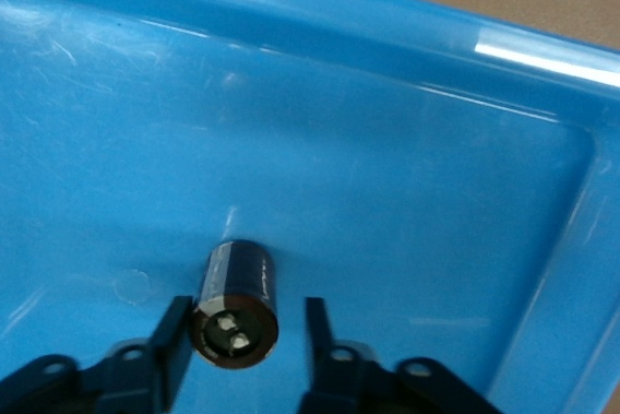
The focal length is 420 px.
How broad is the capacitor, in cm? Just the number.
2.8

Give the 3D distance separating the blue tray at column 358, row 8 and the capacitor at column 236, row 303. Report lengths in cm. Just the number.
10.1

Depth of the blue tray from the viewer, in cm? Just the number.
13.0

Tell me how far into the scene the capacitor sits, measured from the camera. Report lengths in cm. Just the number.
13.7

